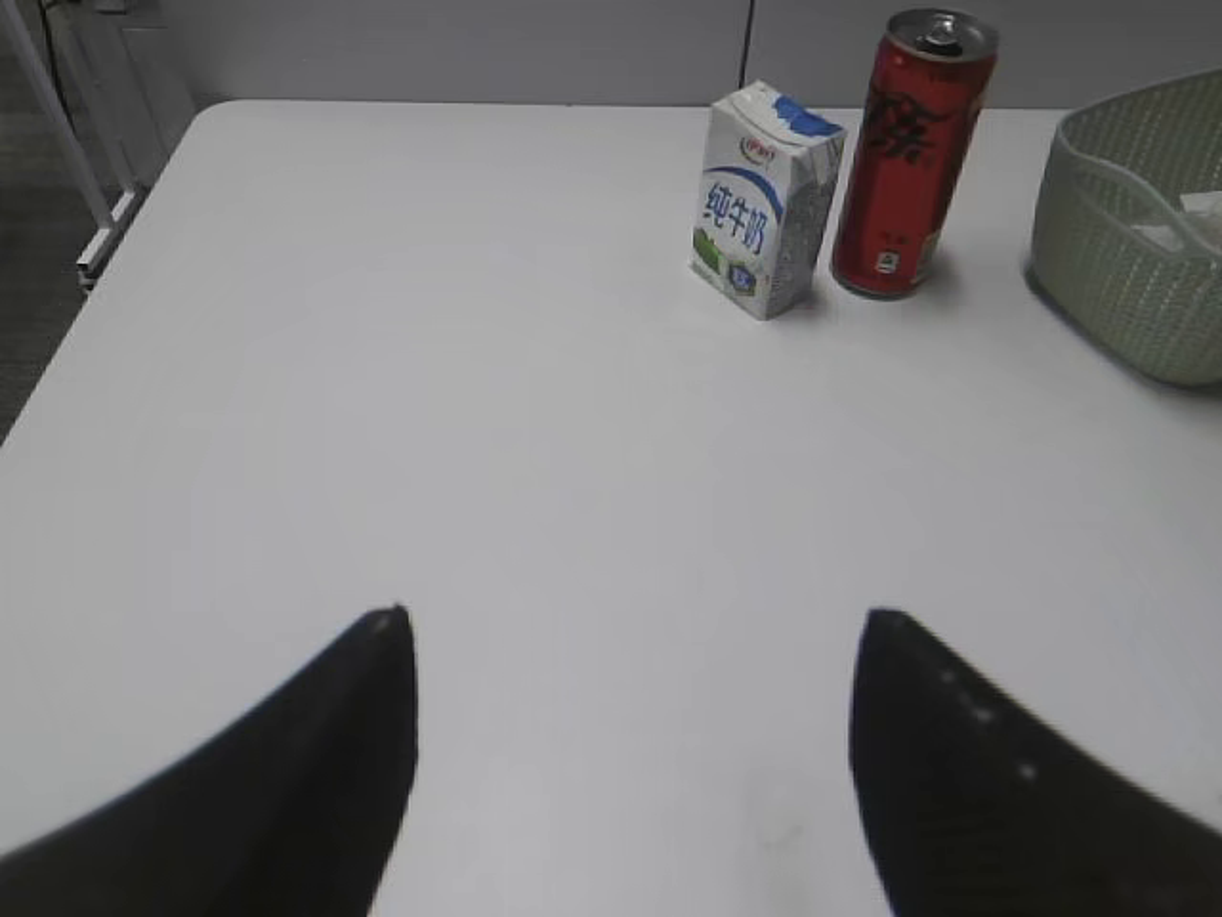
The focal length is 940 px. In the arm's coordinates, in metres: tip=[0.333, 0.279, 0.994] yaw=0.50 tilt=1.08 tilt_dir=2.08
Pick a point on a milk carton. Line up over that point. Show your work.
Milk carton: at (770, 172)
Going straight down, the gripper lands: below the picture
Error right in the picture: about 0.070 m
Error up in the picture: about 0.332 m
Picture right, in the arm's axes = (cos(yaw), sin(yaw)) = (cos(0.50), sin(0.50)) = (0.878, 0.479)
Picture up, in the arm's axes = (-sin(yaw), cos(yaw)) = (-0.479, 0.878)
Move = error right * picture right + error up * picture up = 0.070 * (0.878, 0.479) + 0.332 * (-0.479, 0.878) = (-0.098, 0.325) m
Target = tip + move = (0.333, 0.279) + (-0.098, 0.325) = (0.235, 0.604) m
Length of the move = sqrt((-0.098)^2 + 0.325^2) = 0.339 m
Lined up to begin with (within 0.02 m)? 0.339 >= 0.02, so no
